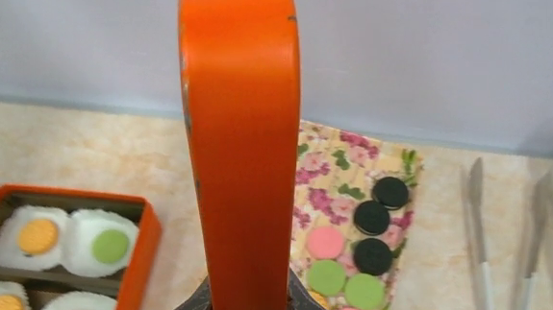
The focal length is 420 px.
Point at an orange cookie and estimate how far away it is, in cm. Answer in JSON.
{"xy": [3, 308], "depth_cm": 47.0}
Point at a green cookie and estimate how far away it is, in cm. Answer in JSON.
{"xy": [326, 273], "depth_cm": 49.3}
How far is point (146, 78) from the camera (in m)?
0.61
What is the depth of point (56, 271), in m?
0.50
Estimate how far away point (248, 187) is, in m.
0.07
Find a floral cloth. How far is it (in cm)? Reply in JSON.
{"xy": [345, 160], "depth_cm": 58.5}
